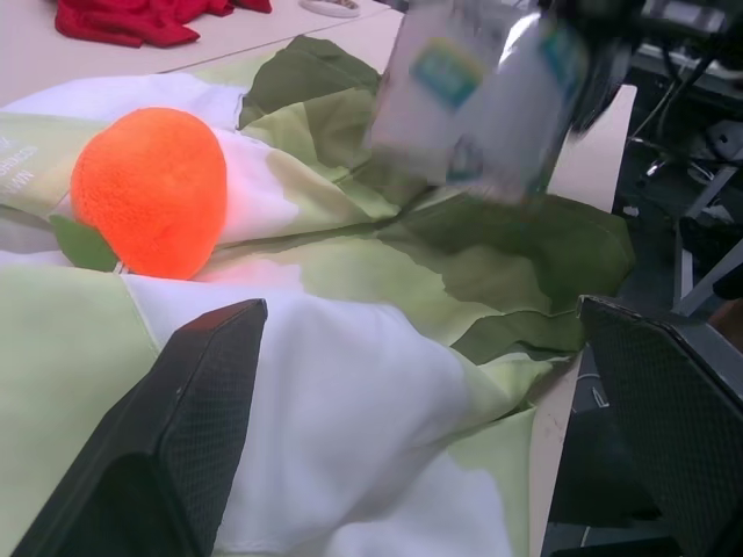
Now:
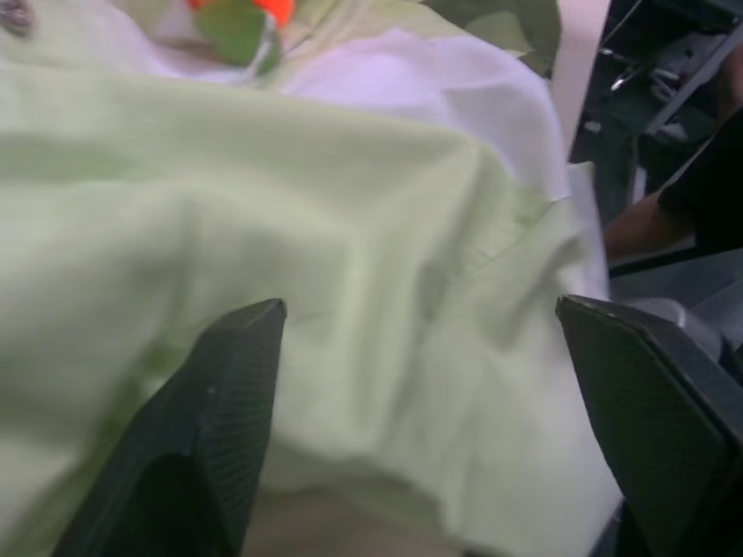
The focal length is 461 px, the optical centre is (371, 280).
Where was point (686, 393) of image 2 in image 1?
on the gripper
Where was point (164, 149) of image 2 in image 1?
hidden
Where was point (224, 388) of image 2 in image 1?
on the gripper
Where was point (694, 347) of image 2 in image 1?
on the gripper
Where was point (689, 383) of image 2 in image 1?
on the gripper
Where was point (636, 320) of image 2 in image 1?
on the gripper
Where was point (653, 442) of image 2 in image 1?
on the gripper
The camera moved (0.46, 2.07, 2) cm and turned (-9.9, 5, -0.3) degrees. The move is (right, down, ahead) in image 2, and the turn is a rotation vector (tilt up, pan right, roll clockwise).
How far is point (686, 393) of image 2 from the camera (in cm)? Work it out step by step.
Match in image 1: it moves with the camera, so can't triangulate
Depth by eye: about 6.5 cm
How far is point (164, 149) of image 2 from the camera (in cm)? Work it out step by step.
Match in image 1: hidden, so can't triangulate
Depth by eye: about 10.6 cm
